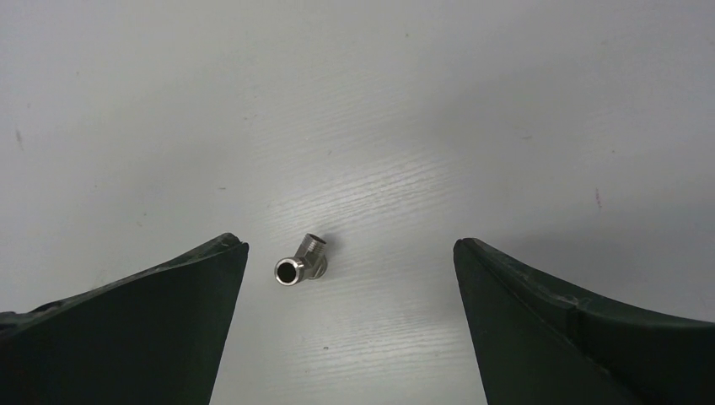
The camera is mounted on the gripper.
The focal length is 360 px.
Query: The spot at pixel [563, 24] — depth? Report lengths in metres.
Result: Roughly 0.270 m
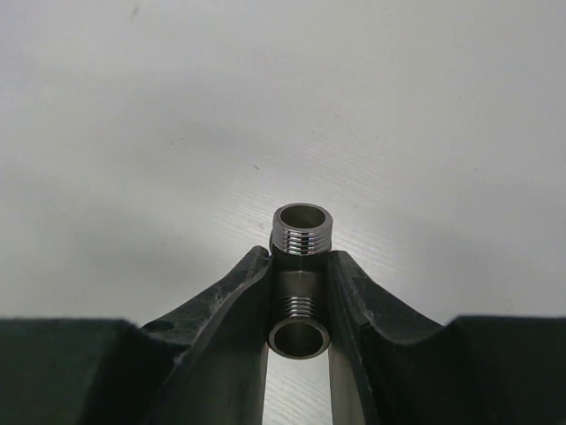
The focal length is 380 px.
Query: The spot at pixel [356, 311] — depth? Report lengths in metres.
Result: Roughly 0.084 m
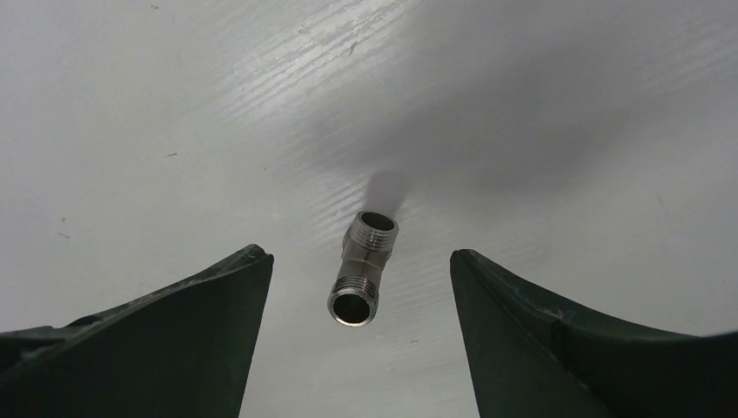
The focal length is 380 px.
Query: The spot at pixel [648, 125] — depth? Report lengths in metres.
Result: Roughly 0.153 m
